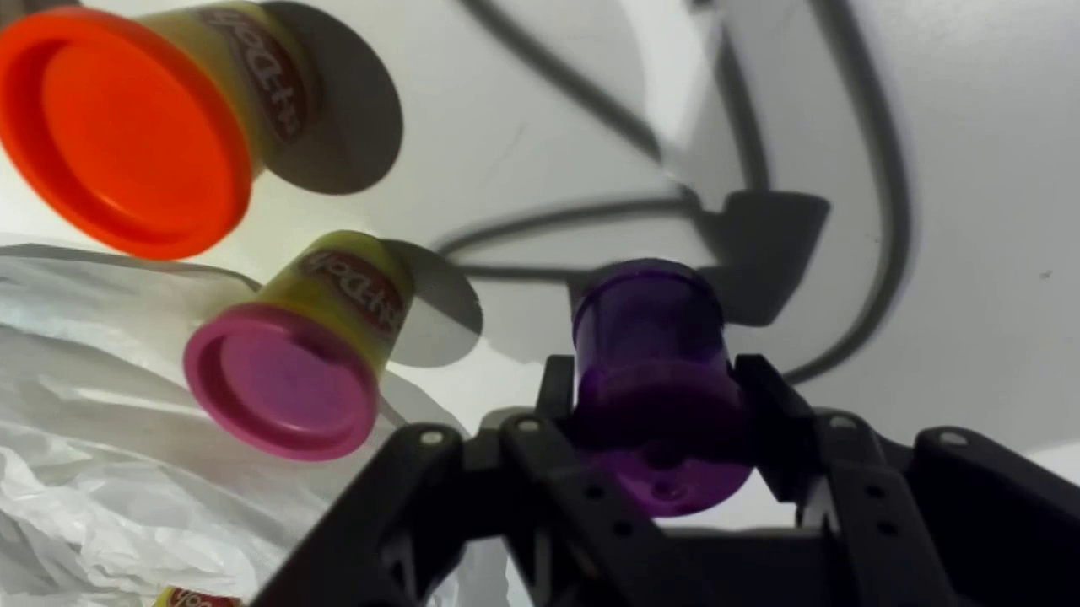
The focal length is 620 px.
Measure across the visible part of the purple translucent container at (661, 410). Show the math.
Real size: about 7.2 cm
Edge pixels: (656, 259), (664, 515)
Size in the image = sqrt((664 - 656)^2 + (515 - 259)^2) = 256 px
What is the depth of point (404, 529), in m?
0.094
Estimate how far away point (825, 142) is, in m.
0.157
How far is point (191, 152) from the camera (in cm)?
12.5
